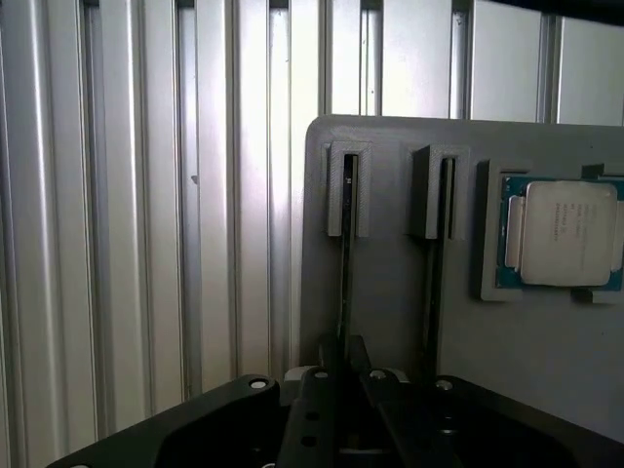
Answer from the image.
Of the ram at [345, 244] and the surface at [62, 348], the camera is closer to the ram at [345, 244].
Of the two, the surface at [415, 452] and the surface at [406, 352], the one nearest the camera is the surface at [415, 452].
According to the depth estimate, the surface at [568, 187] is 150 mm from the camera.
